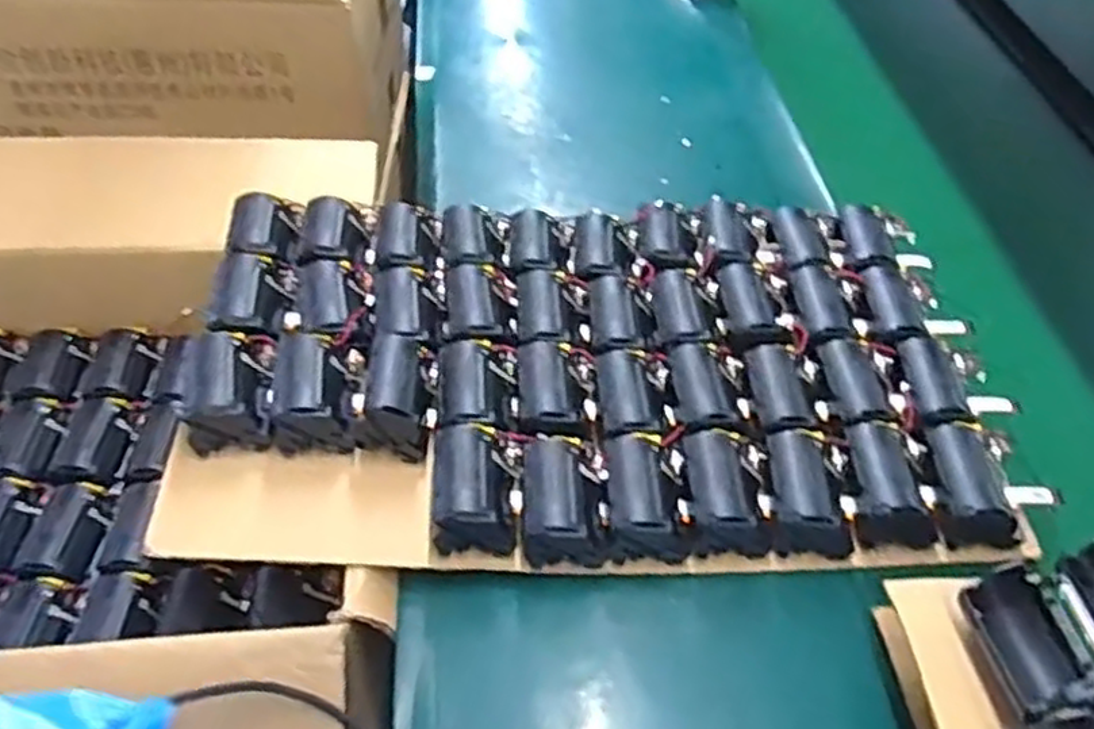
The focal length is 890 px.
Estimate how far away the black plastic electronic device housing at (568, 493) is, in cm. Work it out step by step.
Edges: (555, 435), (560, 565)
True span ≈ 7.5 cm
Span in pixels = √((560 − 555)² + (565 − 435)²) = 130 px
Distance = focal length × true span ÷ span in pixels = 890 × 7.5 ÷ 130 = 51.3 cm
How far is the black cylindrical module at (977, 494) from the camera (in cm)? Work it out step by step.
Edges: (953, 423), (985, 547)
True span ≈ 7.7 cm
Span in pixels = √((985 − 953)² + (547 − 423)²) = 128 px
Distance = focal length × true span ÷ span in pixels = 890 × 7.7 ÷ 128 = 53.5 cm
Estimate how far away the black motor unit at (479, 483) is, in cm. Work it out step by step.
Edges: (474, 425), (474, 553)
True span ≈ 7.5 cm
Span in pixels = 553 − 425 = 128 px
Distance = focal length × true span ÷ span in pixels = 890 × 7.5 ÷ 128 = 52.1 cm
